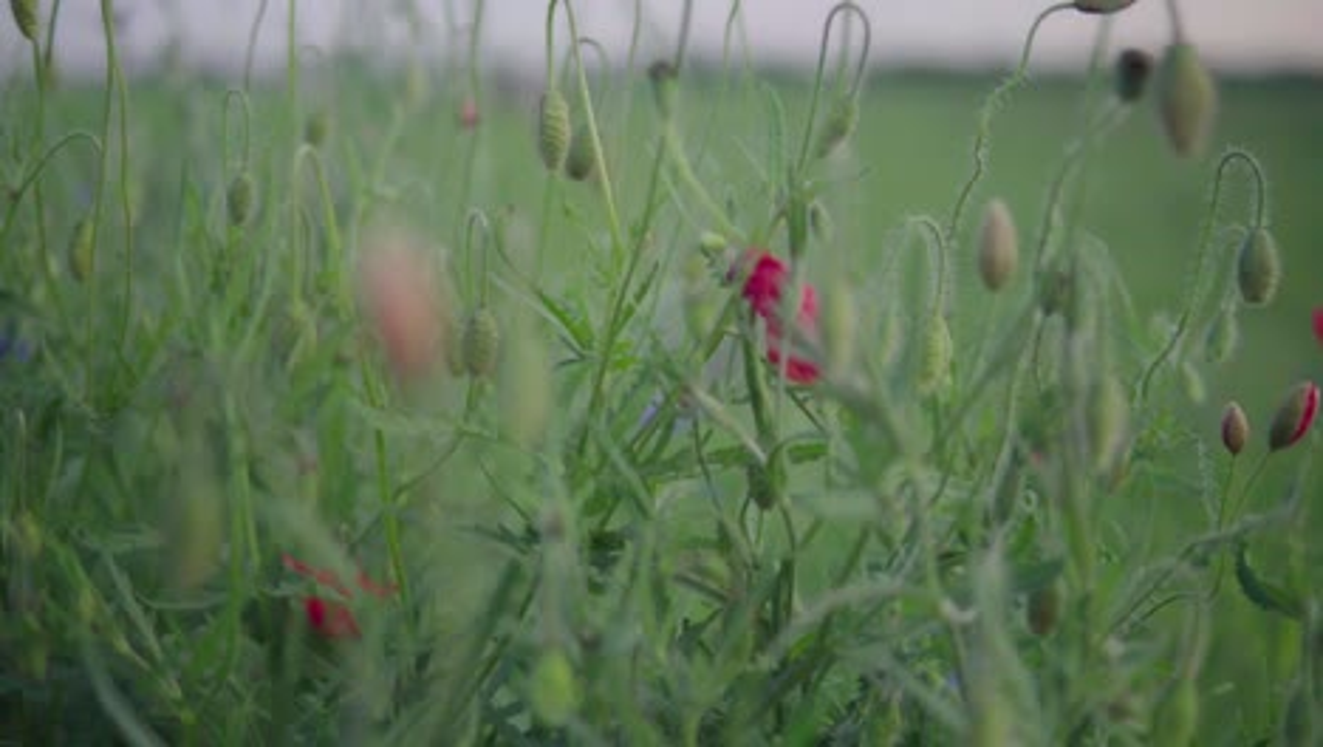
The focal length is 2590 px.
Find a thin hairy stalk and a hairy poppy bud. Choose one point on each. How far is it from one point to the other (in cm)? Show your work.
Thin hairy stalk: at (1202, 256), depth: about 69.0 cm
Hairy poppy bud: at (1185, 100), depth: about 56.4 cm
Gap in the image plane: about 4.1 cm
Depth gap = 69.0 - 56.4 = 12.6 cm
Straight-line distance = sqrt(gap in the image plane^2 + depth gap^2) = sqrt(4.1^2 + 12.6^2) = 13.3 cm
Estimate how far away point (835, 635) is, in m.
0.61
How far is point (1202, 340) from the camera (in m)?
0.71
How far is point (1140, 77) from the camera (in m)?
0.55
